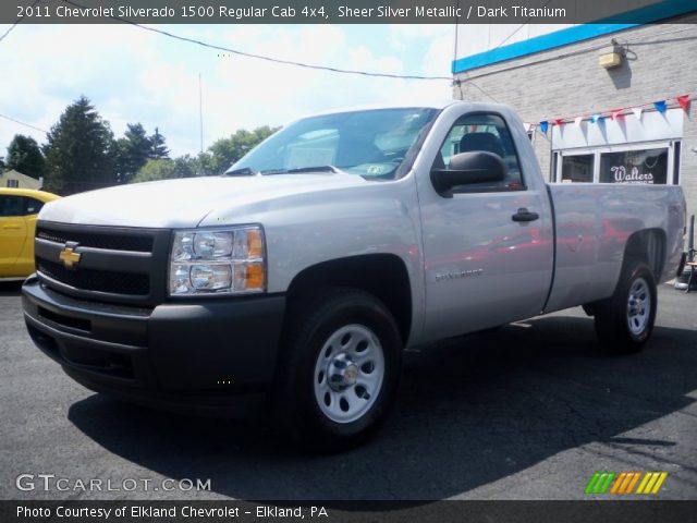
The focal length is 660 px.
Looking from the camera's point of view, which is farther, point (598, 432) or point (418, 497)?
point (598, 432)

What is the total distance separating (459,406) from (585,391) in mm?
1050

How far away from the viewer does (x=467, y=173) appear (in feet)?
13.1

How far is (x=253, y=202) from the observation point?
323 centimetres

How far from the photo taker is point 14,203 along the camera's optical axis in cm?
960

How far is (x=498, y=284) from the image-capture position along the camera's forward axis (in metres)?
4.42

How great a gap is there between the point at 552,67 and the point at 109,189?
1307 cm

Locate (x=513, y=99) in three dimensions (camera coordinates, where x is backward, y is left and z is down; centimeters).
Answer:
(-1579, -393, -385)

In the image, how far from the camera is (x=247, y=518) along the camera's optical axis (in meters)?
2.85

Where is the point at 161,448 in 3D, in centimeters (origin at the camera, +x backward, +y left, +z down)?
(-360, 101, 101)

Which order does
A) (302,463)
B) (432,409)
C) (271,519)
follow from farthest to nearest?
(432,409) → (302,463) → (271,519)

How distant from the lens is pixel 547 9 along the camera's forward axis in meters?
15.0

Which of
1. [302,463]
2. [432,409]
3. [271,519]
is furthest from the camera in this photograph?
[432,409]

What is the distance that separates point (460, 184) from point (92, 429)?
261 cm

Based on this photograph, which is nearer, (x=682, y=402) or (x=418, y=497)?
(x=418, y=497)

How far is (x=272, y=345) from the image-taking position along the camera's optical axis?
10.4 ft

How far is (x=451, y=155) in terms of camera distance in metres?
4.45

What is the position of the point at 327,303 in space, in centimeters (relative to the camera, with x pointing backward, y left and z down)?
(-342, 11, 22)

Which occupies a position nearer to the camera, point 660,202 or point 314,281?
point 314,281

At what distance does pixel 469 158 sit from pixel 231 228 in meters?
1.63

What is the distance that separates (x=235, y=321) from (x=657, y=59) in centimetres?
1245

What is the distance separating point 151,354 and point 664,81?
493 inches

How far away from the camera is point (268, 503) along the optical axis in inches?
117
